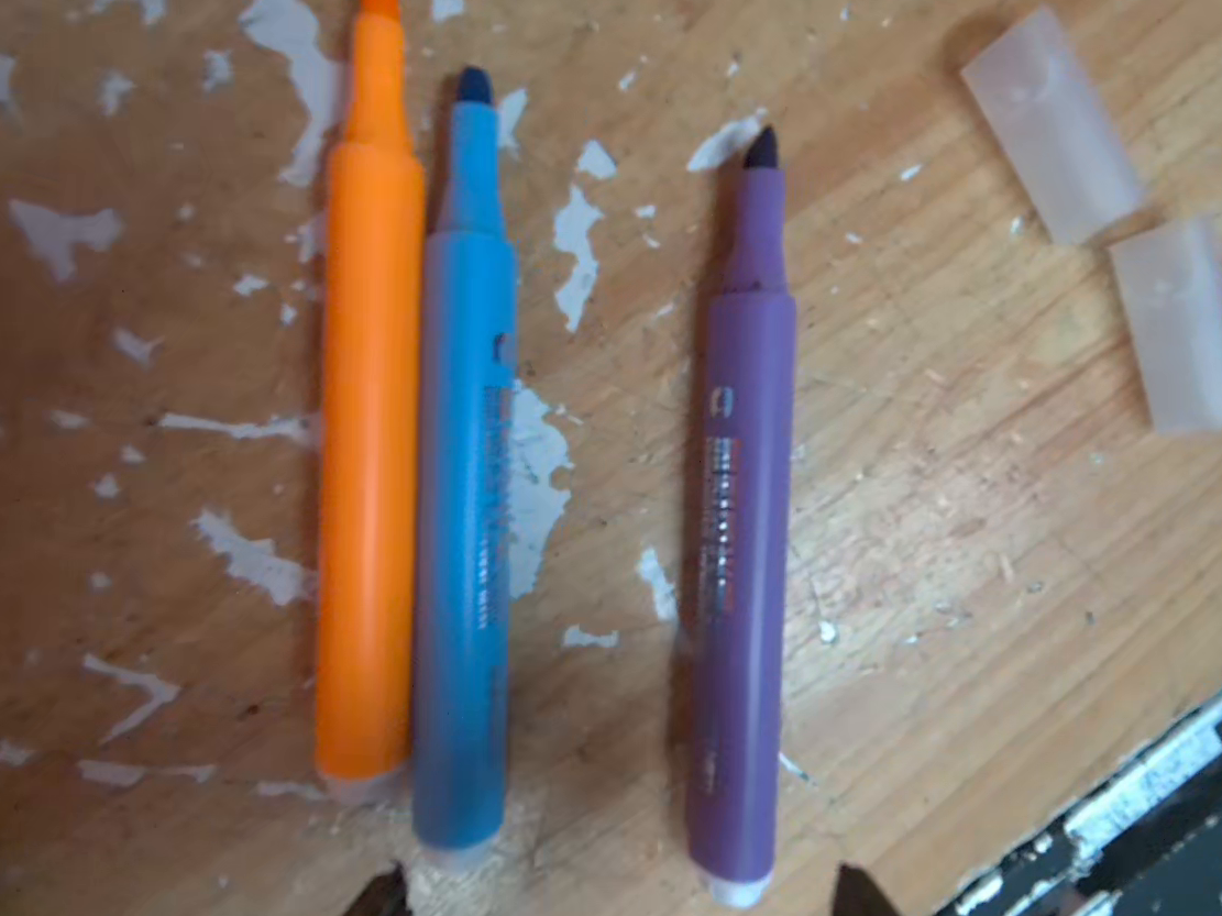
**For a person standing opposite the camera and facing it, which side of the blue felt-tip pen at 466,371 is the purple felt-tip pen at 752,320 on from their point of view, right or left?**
left

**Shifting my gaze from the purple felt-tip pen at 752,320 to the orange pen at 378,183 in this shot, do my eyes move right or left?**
left

